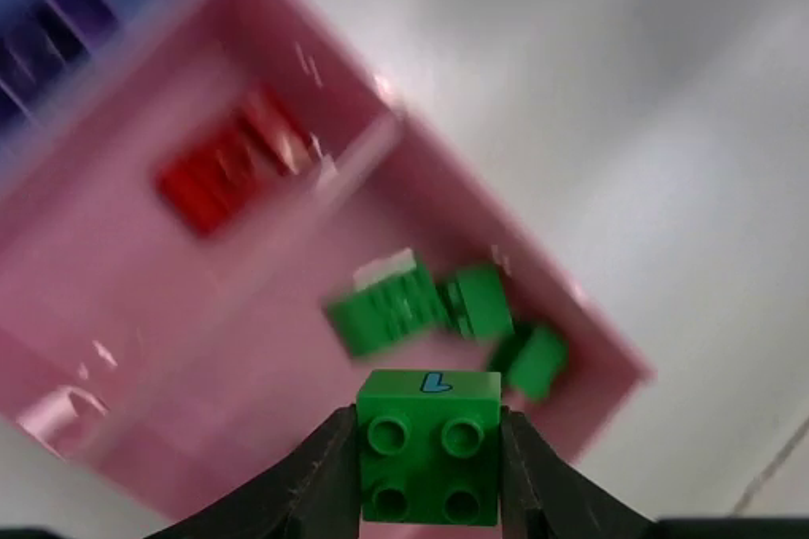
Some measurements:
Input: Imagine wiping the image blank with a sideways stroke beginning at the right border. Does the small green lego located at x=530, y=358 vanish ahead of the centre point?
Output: yes
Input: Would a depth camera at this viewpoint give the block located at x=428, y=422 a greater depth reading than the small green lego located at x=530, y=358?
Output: no
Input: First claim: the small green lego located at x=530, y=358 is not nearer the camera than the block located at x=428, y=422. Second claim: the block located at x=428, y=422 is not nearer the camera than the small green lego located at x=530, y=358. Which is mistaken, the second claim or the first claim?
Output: the second claim
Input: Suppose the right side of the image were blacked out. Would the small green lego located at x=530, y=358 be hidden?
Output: yes
